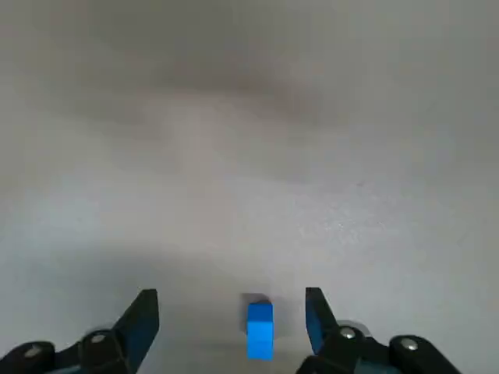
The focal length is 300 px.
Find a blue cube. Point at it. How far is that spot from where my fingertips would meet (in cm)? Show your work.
Where the fingertips would meet: at (233, 294), depth ~ 15.6 cm
Blue cube: at (259, 327), depth ~ 22.3 cm
Ahead = object depth - fingertip depth = 22.3 - 15.6 = 6.7 cm
Right of the fingertips ~ 1.5 cm
Down from the fingertips ~ 4.9 cm
Distance = sqrt(ahead**2 + right**2 + down**2) = sqrt(6.7**2 + 1.5**2 + 4.9**2) = 8.4 cm
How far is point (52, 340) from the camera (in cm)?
26.5
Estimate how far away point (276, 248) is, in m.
0.22
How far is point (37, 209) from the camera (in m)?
0.22
